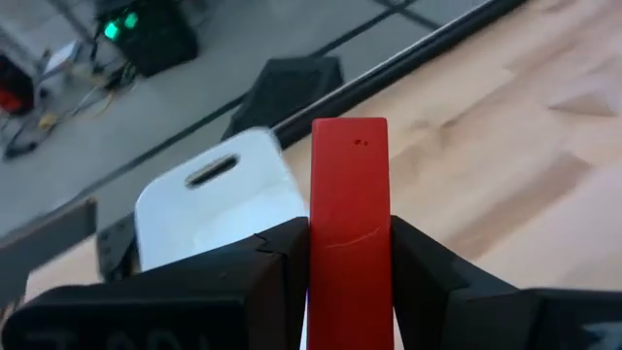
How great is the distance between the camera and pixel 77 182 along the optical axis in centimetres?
183.1

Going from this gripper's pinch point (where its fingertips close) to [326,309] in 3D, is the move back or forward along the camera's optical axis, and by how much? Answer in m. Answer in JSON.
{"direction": "back", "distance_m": 0.019}

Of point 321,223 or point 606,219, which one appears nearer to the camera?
point 321,223

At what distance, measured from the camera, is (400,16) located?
1950mm

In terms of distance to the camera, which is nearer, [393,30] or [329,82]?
[329,82]

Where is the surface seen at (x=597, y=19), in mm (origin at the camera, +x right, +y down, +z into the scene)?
(346, -194, 382)

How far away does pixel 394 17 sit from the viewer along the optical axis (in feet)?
6.43

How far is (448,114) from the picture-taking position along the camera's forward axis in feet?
1.17

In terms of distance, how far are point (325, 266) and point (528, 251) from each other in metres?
0.24

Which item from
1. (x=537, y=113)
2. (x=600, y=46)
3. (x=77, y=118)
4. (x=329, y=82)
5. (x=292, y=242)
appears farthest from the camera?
(x=77, y=118)

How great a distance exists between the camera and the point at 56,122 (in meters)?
2.31

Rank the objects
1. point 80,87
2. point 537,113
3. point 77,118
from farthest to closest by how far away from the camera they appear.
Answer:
1. point 80,87
2. point 77,118
3. point 537,113

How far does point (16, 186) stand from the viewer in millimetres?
1970

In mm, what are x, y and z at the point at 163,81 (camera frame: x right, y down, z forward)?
(-1080, -699, 2246)

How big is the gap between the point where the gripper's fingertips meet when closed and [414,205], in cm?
21.3

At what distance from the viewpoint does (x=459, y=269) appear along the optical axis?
0.07 meters

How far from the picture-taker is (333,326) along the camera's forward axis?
8.9 cm

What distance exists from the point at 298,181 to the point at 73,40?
135.55 inches

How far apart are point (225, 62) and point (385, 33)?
42.58 inches

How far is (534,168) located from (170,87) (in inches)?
91.12

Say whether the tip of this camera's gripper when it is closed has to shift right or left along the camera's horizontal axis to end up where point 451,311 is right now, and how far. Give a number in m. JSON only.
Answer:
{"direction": "right", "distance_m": 0.017}

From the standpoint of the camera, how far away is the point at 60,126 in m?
2.26

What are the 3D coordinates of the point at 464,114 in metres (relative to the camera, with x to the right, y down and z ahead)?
(0.168, -0.072, 0.351)

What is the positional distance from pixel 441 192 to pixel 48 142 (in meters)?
2.75

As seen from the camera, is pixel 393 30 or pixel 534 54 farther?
pixel 393 30

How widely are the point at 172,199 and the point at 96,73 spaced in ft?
9.53

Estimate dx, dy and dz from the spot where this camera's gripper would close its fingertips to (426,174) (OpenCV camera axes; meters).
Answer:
(0.103, -0.023, 0.210)
